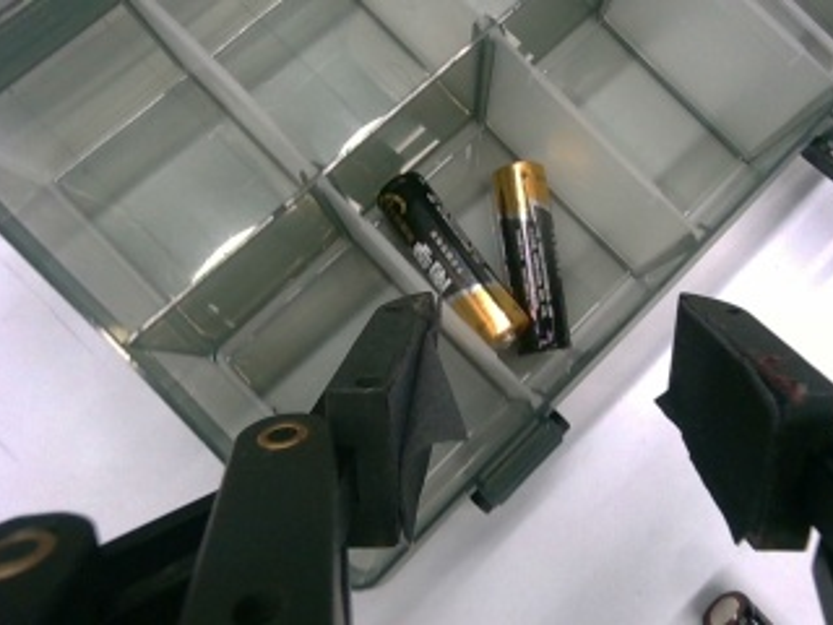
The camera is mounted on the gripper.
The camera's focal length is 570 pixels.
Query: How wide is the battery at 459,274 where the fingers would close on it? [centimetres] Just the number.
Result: 1.4
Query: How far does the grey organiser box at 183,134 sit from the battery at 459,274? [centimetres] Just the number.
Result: 8.6
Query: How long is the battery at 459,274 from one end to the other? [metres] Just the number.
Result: 0.049
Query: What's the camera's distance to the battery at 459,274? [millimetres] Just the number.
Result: 133
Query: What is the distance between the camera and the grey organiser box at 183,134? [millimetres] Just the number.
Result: 150
